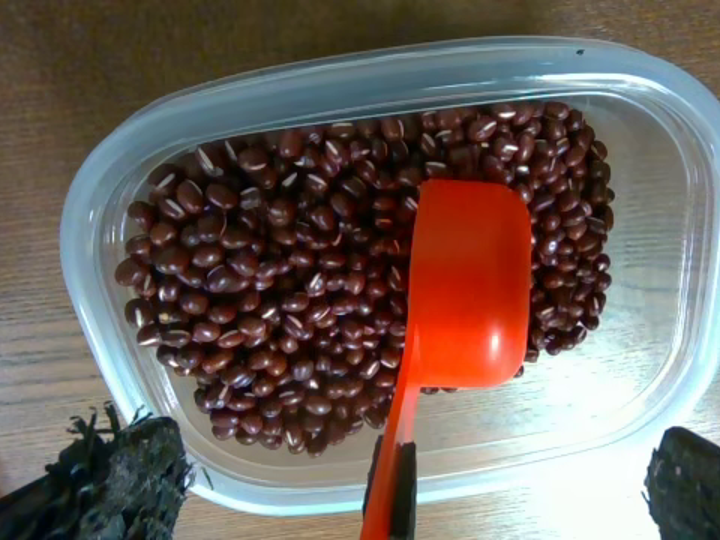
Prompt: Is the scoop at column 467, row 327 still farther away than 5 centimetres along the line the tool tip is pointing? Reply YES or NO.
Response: NO.

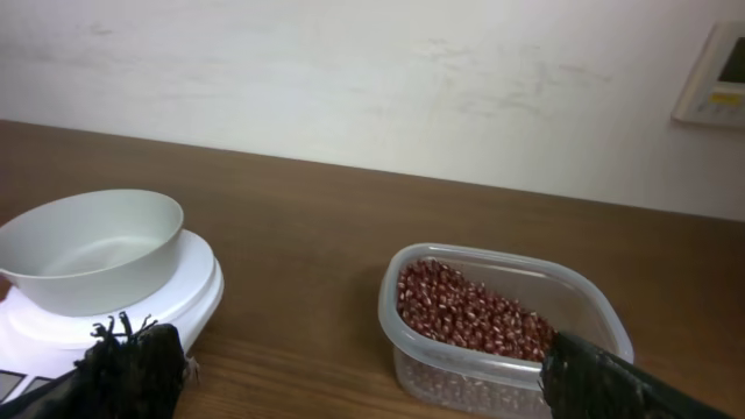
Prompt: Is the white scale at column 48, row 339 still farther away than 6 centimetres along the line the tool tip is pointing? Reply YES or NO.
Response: YES.

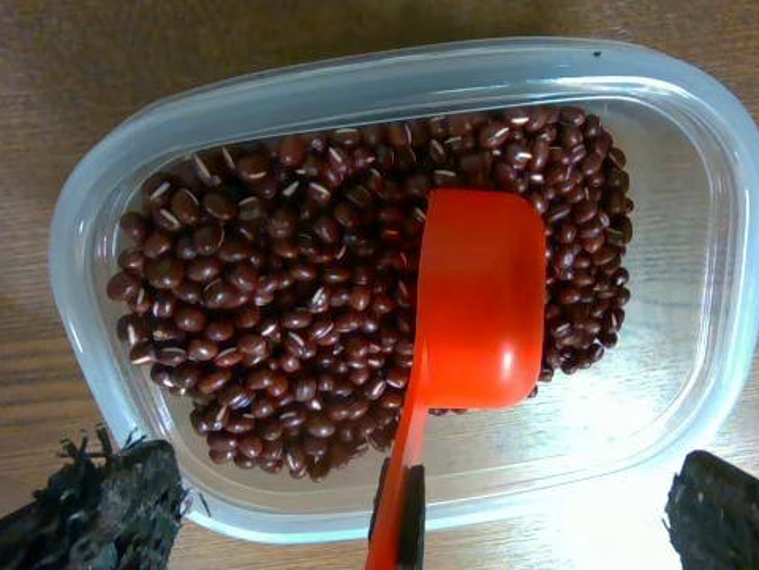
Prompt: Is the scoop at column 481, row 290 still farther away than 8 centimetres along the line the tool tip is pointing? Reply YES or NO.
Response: NO.

